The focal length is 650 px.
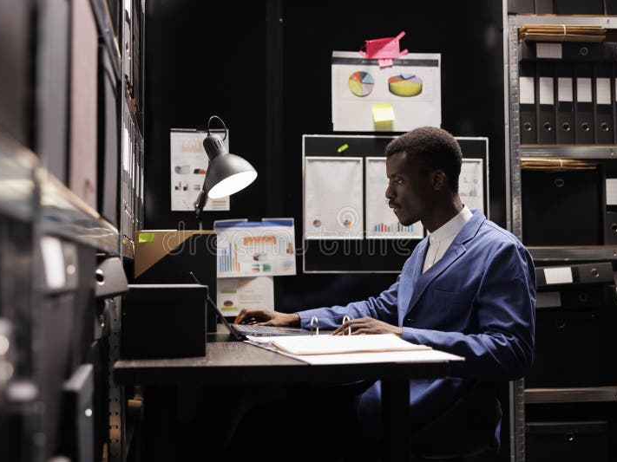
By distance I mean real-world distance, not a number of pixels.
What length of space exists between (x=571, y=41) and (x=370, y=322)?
1.76m

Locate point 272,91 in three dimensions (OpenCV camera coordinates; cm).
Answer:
(-15, -59, 274)

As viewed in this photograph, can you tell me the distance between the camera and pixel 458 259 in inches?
68.1

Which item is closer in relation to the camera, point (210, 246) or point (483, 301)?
point (483, 301)

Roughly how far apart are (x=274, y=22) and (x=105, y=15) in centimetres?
179

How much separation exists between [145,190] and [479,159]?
141 cm

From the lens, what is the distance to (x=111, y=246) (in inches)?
46.5

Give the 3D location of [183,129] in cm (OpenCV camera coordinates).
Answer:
(-51, -42, 267)

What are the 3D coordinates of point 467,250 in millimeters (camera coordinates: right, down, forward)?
(420, 53, 1738)

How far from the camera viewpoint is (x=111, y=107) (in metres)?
1.09

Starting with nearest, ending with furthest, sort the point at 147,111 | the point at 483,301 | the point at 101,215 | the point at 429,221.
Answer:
the point at 101,215
the point at 483,301
the point at 429,221
the point at 147,111

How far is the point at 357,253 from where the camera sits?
2746 mm

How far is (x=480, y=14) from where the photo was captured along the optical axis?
2846 millimetres

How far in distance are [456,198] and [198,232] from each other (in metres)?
0.85

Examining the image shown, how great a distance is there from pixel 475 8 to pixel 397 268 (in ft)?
3.88

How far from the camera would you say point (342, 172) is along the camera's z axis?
2752 mm

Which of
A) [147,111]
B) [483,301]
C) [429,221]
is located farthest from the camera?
[147,111]

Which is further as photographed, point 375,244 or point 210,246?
point 375,244

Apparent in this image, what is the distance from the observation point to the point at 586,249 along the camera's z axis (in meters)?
2.62

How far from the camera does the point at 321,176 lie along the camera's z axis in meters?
2.74

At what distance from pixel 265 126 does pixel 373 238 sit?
0.65 meters

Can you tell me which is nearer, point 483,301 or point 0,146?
point 0,146

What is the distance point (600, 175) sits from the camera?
2.67 metres
